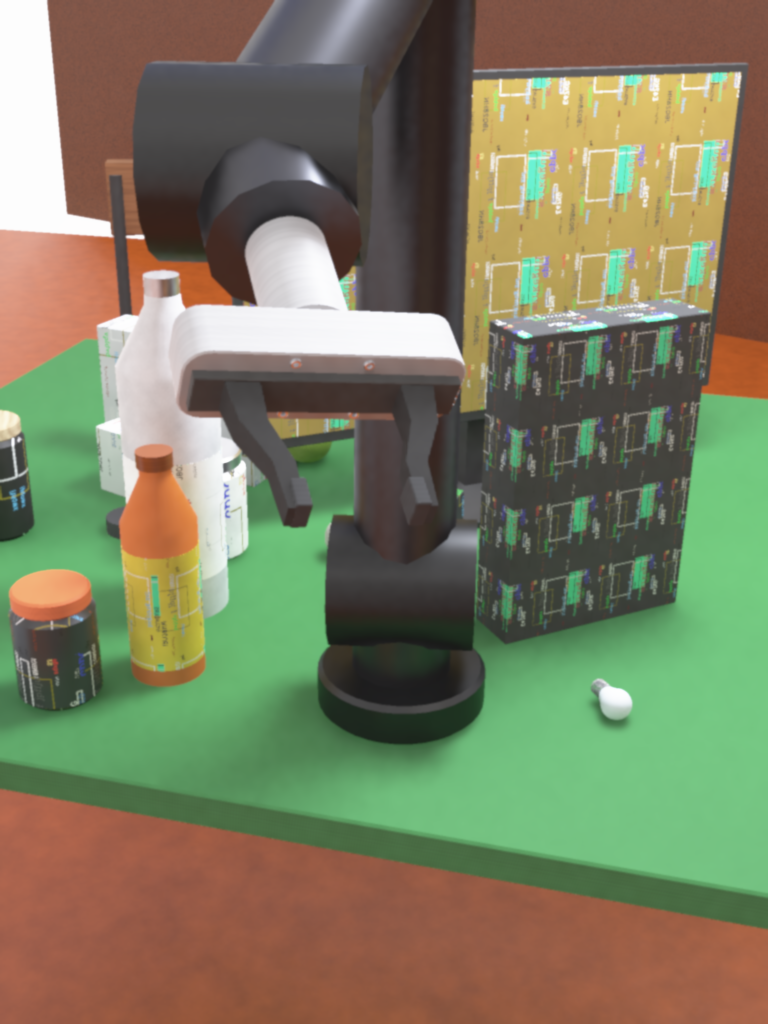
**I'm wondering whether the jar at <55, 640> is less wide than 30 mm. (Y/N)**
N

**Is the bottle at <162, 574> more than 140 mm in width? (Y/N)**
N

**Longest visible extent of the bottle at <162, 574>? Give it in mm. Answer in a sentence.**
From one end to the other, the bottle at <162, 574> is roughly 204 mm.

